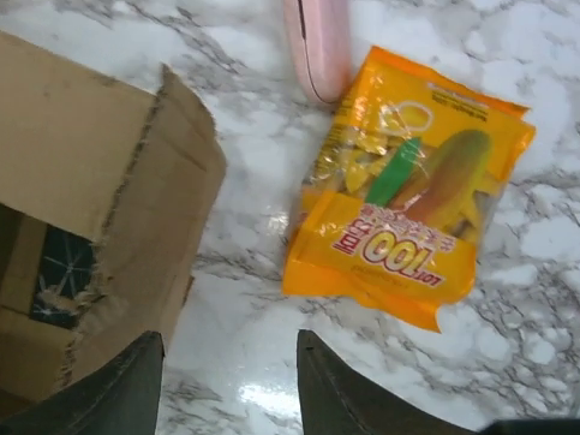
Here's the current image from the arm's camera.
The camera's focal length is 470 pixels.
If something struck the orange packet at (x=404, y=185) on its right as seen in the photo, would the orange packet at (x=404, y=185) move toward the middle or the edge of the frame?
the middle
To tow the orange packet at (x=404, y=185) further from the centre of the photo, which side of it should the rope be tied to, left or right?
right
